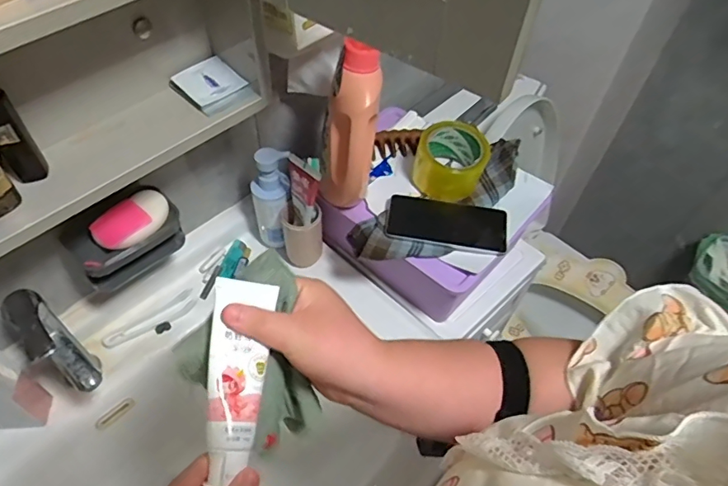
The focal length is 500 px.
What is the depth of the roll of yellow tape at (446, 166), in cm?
72.7
